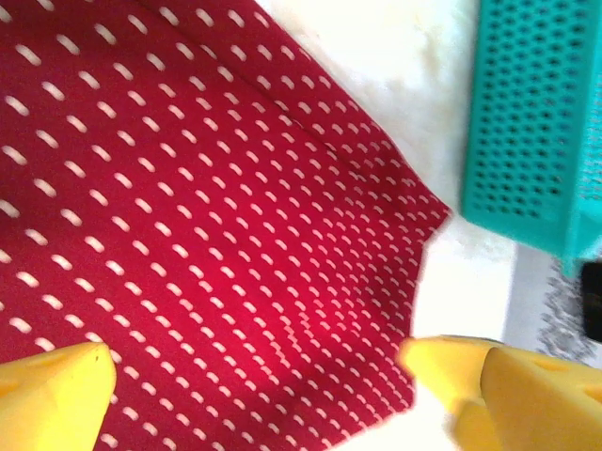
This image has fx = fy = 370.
the teal wall seen at (531, 122) distance to camera ... 32 cm
depth reading for the red skirt seen at (216, 235) ... 18 cm
distance from camera to the point at (273, 266) ... 21 cm
far object the point at (142, 434) vs the point at (100, 185) ... the point at (142, 434)
